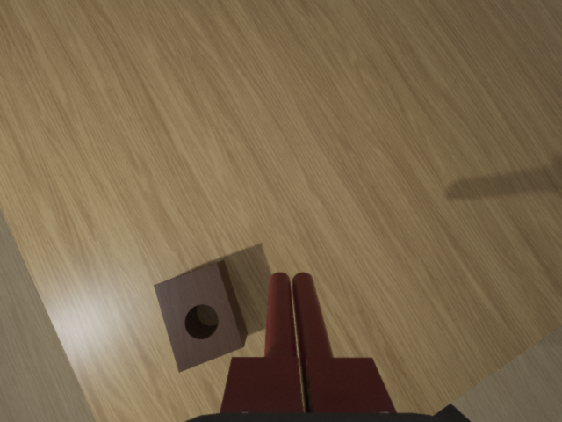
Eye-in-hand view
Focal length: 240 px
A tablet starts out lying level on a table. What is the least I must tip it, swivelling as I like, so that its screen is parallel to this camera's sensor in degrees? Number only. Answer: 8
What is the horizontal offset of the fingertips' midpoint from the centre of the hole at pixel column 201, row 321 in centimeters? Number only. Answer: 10.2
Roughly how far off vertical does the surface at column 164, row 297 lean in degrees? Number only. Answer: 90
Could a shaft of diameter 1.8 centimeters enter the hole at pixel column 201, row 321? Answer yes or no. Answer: Yes
